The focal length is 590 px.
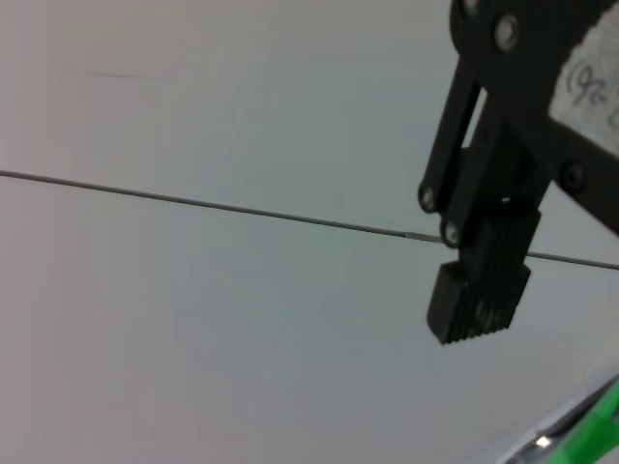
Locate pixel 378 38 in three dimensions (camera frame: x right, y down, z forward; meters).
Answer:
(0.052, -0.135, 0.406)

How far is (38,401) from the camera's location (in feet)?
1.189

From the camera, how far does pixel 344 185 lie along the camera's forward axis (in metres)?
0.388

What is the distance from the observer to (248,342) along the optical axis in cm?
36.7

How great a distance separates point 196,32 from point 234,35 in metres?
0.027

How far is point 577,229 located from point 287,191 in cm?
18.9

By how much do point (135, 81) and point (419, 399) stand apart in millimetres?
281

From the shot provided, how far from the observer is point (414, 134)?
0.394m

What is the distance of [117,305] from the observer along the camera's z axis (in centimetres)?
37.5

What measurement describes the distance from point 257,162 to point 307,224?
54mm

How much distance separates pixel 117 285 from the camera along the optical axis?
0.378 metres

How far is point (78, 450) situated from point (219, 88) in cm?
24.7

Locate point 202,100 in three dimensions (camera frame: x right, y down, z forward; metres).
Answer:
(-0.069, -0.092, 0.405)

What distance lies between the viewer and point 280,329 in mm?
368

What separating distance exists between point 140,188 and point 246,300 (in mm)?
103

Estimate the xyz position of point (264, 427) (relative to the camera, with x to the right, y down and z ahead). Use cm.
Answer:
(-2.3, 11.6, 35.5)

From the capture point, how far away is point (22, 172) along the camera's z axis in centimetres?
39.5

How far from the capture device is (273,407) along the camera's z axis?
14.09 inches
